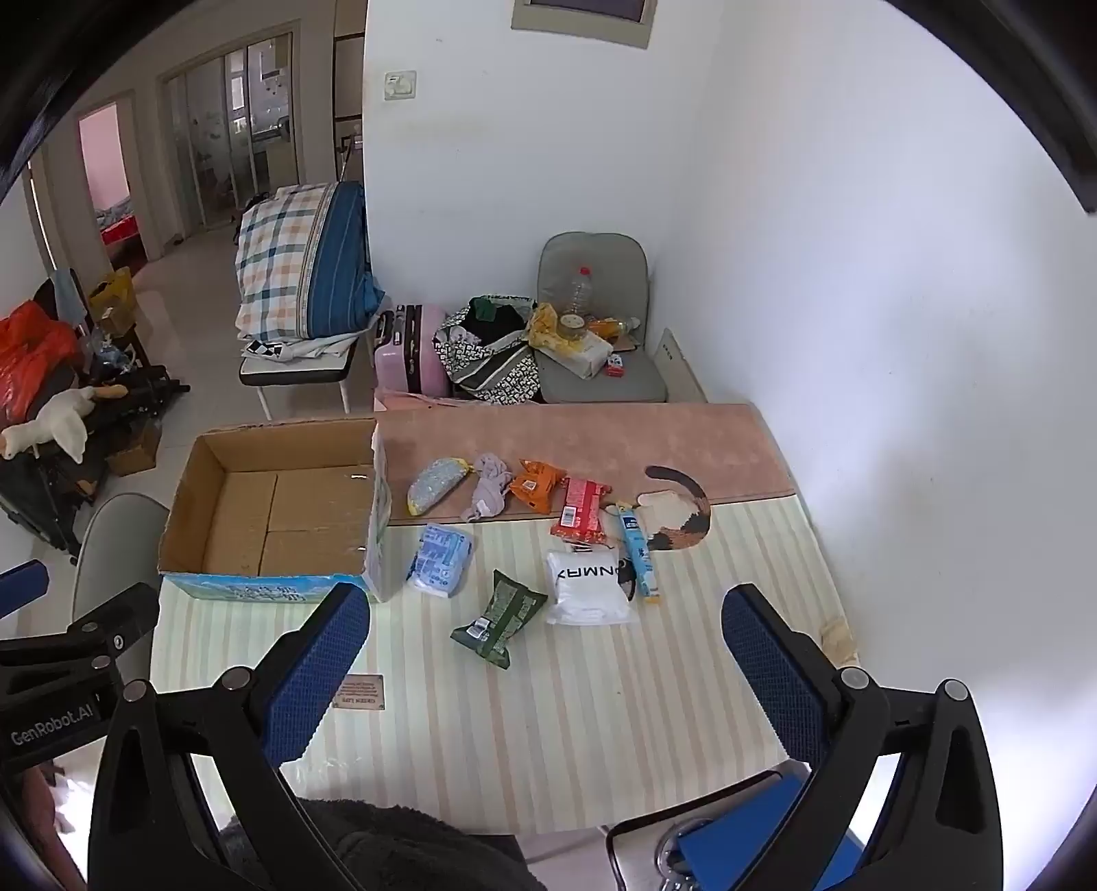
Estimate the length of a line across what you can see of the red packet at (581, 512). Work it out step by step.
True size ≈ 10.0 cm
Edge pixels: (577, 541), (587, 479)
Size in the image = √((587 - 577)² + (541 - 479)²) = 63 px
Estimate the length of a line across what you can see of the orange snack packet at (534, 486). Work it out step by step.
True size ≈ 7.2 cm
Edge pixels: (527, 504), (544, 463)
Size in the image = √((544 - 527)² + (504 - 463)²) = 44 px
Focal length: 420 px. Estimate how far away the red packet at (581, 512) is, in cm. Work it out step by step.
Distance = focal length × true size / size in the image = 420 × 10.0 / 63 = 66.7 cm
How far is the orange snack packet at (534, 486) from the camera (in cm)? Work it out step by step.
Distance = focal length × true size / size in the image = 420 × 7.2 / 44 = 68.7 cm
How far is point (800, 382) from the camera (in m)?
0.732
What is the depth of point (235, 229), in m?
2.822
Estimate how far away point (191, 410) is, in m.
1.533
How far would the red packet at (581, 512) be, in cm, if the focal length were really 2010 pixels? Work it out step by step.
Distance = focal length × true size / size in the image = 2010 × 10.0 / 63 = 319.0 cm
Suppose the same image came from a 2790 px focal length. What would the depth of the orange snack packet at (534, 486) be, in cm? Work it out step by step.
Distance = focal length × true size / size in the image = 2790 × 7.2 / 44 = 456.5 cm
